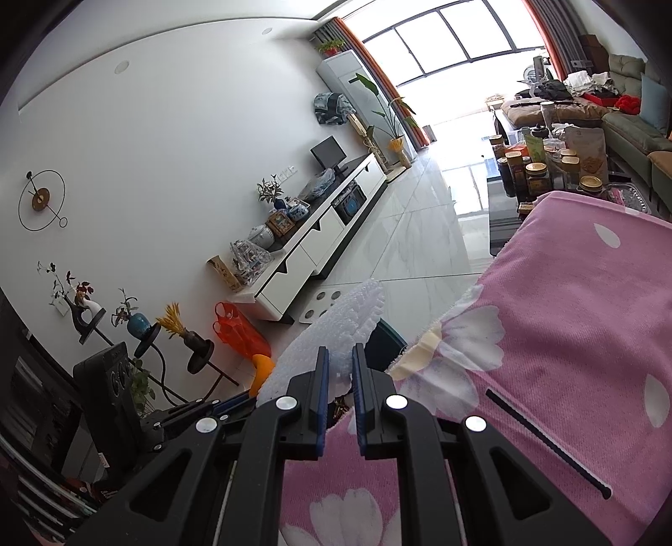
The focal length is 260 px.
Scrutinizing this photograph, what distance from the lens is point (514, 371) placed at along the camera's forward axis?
13.3 cm

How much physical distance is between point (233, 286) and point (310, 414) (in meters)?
1.623

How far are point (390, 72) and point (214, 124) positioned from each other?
338.5 cm

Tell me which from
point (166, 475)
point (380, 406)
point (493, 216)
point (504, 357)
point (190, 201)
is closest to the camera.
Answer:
point (166, 475)

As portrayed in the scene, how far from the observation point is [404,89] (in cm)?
324.9

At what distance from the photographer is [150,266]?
1254 millimetres

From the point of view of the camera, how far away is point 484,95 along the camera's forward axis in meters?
2.628

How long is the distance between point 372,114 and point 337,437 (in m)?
3.108

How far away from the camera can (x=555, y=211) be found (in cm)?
19.0

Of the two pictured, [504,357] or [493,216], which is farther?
[493,216]

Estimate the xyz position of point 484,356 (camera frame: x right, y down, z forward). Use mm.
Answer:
(99, 45, 153)

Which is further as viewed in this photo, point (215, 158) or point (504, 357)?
point (215, 158)

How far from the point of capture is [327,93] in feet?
7.374

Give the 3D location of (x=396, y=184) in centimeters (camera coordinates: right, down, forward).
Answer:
(58.5, -108.5, 244.1)

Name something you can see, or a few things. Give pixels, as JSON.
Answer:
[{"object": "foam net", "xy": [336, 324]}, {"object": "peel", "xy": [263, 372]}]

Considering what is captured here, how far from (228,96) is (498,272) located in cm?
237.3

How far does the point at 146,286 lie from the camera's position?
48.53 inches

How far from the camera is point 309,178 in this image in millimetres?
2182
